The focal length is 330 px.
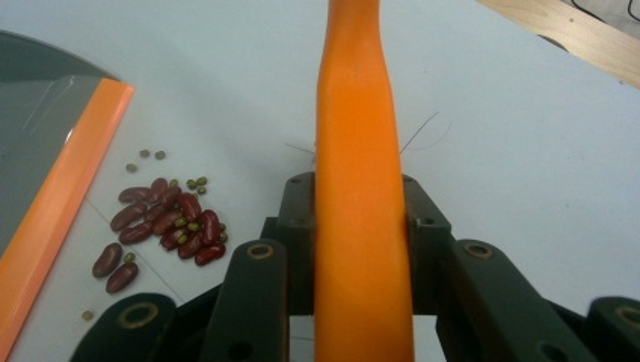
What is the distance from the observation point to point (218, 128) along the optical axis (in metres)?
0.188

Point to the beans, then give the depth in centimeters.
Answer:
[165,222], 15.7 centimeters

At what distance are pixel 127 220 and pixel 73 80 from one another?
0.101 metres

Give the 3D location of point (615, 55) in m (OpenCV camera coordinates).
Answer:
(0.256, -0.109, 0.282)

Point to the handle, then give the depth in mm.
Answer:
[358,189], 85 mm

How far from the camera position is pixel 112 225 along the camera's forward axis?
6.15 inches

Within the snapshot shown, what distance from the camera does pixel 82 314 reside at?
0.141 m

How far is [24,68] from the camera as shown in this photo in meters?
0.192

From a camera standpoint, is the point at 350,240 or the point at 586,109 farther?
the point at 586,109

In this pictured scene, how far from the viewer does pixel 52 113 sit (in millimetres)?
181

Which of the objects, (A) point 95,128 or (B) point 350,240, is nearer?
(B) point 350,240

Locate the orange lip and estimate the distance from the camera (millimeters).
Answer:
(61, 196), 157 millimeters

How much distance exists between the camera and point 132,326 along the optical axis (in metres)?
0.054

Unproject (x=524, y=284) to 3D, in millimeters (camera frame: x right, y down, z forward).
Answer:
(38, 19, 60)

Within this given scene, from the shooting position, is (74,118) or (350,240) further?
(74,118)

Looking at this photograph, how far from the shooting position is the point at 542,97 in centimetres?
22.4

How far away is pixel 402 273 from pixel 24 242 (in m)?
0.168

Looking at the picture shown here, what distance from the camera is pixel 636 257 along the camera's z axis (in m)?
0.178
